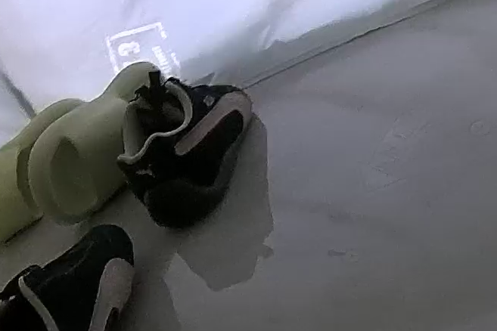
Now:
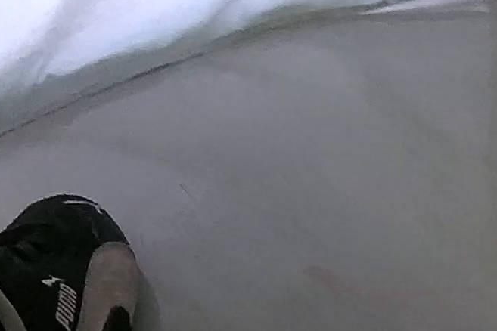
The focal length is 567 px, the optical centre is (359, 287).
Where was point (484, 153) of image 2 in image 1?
out of view
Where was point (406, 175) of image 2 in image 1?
out of view
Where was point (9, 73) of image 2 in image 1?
[238, 41]
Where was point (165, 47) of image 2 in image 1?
[375, 14]
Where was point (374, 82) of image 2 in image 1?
out of view
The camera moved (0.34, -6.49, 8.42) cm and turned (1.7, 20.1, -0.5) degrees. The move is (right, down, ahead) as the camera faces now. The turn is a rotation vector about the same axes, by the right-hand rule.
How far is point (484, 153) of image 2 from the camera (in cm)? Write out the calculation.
Same point in image 1: out of view, so can't triangulate
Estimated depth ≈ 34.3 cm
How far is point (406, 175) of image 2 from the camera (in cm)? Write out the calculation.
Same point in image 1: out of view, so can't triangulate
Estimated depth ≈ 33.5 cm
